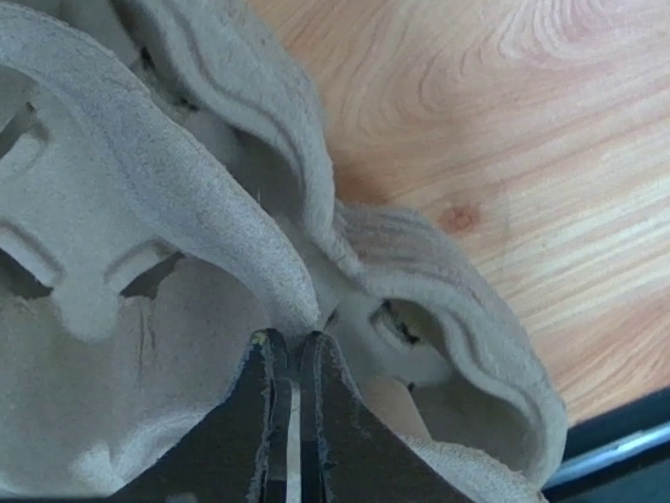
Input: How far is the surface at x=0, y=402 from where the picture was taken? A rough figure will do. Don't use digits.
Output: One hundred seventy millimetres
Input: Can you tell how far the surface at x=3, y=186 is from the camera? A rough figure will do. Don't use digits.
Output: One hundred seventy-seven millimetres
Input: From where this photo was taken, how far away is the surface at x=266, y=249? A rough figure will do. Don't use digits.
Output: One hundred thirty-six millimetres
Input: Please tell me the depth of the surface at x=385, y=155 as seen from the camera. A rough figure will do. Don't use digits.
Output: Two hundred seventy-eight millimetres
